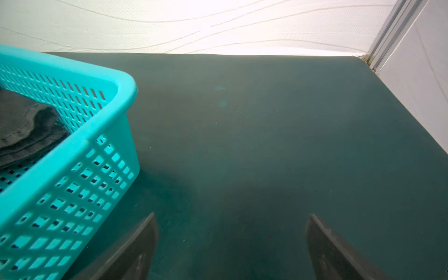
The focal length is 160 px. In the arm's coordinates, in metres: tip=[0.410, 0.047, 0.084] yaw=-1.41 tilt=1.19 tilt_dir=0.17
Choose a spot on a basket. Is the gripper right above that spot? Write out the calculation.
Basket: at (72, 193)
Where the gripper would land: (226, 249)
Gap right in the picture ≈ -0.119 m
Gap up in the picture ≈ 0.024 m
Picture right, in the arm's axes = (cos(yaw), sin(yaw)) = (cos(-1.41), sin(-1.41)) = (0.160, -0.987)
Picture up, in the arm's axes = (-sin(yaw), cos(yaw)) = (0.987, 0.160)
Move = gap right × picture right + gap up × picture up = -0.119 × (0.160, -0.987) + 0.024 × (0.987, 0.160) = (0.005, 0.121) m
New position = tip + move = (0.410, 0.047) + (0.005, 0.121) = (0.415, 0.168) m
Length of the move = √(0.005² + 0.121²) = 0.121 m
Lined up (within 0.02 m)? 0.121 ≥ 0.02, so no
